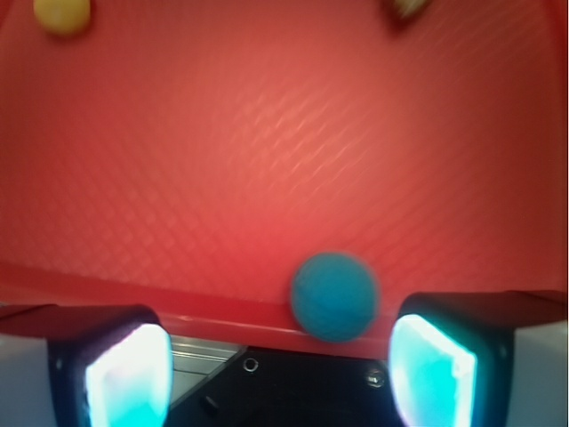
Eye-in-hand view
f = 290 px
> Checking: how far is point (x=329, y=173) from my camera right now?
about 17.5 centimeters
> Compute the depth of point (x=386, y=92) in camera coordinates.
about 17.6 centimeters
> How far from the camera would you say point (x=331, y=349) is?
about 15.1 centimeters
> How far from the camera would you say point (x=271, y=94) is?
about 17.6 centimeters
> Tell me how far into the scene point (x=428, y=73) sits, measured from the camera.
about 17.6 centimeters
> Quick check: how far is point (x=329, y=173) from point (x=428, y=73)?
about 9.0 centimeters
